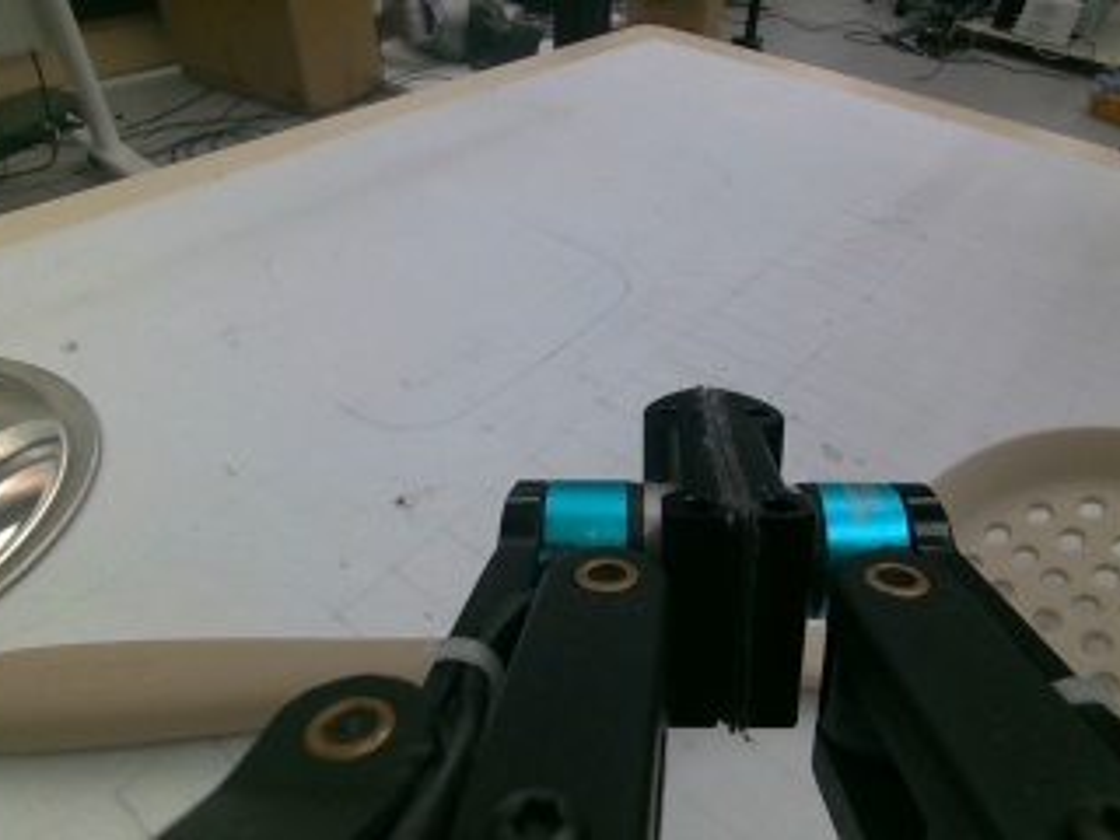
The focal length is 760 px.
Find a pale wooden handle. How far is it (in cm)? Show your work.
Pixel: (117, 691)
Endpoints: (160, 641), (168, 739)
Apparent size = √((168 − 160)² + (739 − 641)²) = 98 px
True size ≈ 2.2 cm
Depth = focal length × true size ÷ apparent size = 760 × 2.2 ÷ 98 = 17.1 cm
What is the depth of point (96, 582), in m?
0.208
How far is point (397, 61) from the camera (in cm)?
236.3
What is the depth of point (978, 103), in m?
2.667
